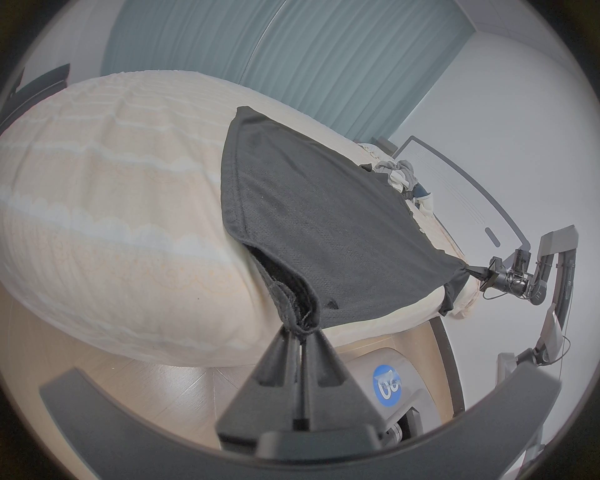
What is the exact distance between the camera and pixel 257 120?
282mm

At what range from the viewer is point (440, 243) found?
23.70 inches

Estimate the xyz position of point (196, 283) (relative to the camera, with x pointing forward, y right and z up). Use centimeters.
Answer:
(8.3, -6.0, -2.5)

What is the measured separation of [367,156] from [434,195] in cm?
71.0

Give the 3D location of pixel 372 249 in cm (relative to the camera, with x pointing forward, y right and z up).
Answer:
(18.7, 8.9, -1.2)

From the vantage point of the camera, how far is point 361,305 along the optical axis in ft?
0.428

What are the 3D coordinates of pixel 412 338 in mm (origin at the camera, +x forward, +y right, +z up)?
(791, 704, -611)

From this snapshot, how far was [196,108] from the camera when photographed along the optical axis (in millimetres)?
215

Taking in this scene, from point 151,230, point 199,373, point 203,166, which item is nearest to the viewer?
point 151,230

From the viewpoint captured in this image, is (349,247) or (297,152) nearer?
(349,247)

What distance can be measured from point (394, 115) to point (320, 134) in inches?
65.98

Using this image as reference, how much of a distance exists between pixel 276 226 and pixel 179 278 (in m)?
0.080

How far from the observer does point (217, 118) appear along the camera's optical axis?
0.222 meters

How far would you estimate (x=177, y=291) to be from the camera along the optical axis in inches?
3.01

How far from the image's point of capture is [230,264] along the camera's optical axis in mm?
98

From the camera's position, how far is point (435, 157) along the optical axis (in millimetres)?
1143

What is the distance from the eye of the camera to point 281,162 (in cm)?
20.7

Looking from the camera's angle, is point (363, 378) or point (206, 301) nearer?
point (206, 301)

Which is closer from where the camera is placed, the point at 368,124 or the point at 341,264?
the point at 341,264

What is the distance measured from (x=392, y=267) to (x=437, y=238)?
2.283 feet

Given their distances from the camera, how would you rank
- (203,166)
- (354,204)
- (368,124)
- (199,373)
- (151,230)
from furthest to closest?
1. (368,124)
2. (199,373)
3. (354,204)
4. (203,166)
5. (151,230)

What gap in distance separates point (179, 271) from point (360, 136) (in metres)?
2.168

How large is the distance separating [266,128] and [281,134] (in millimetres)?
30
